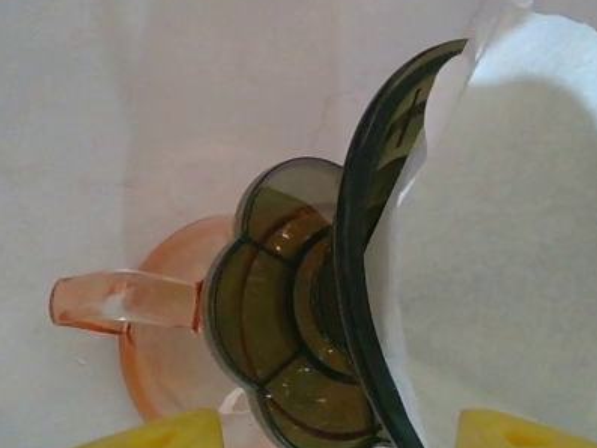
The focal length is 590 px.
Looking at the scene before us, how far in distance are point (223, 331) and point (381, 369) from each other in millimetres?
76

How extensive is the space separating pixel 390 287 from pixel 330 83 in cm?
24.0

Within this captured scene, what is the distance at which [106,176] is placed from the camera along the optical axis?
24.9 centimetres

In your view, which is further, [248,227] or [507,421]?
[248,227]

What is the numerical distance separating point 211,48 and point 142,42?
3.4 cm

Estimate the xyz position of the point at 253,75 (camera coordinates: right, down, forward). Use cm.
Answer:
(-2.2, -7.5, 29.9)

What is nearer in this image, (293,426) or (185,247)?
(293,426)

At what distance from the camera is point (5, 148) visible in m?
0.23

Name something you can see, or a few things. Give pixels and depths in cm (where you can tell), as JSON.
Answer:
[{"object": "pink cup", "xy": [173, 325]}, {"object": "coffee filter", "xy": [542, 295]}, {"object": "dripper", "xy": [301, 340], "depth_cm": 17.2}]

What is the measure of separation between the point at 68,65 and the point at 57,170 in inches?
1.86

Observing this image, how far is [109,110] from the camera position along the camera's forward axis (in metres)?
0.26

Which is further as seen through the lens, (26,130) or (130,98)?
(130,98)

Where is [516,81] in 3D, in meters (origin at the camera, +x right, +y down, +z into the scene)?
(0.044, -0.029, 0.117)

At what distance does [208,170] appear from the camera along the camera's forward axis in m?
0.27

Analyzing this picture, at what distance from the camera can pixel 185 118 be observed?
0.901ft

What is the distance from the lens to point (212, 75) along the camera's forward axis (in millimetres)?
287

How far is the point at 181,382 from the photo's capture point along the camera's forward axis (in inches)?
9.27

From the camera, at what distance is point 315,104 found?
0.31 meters
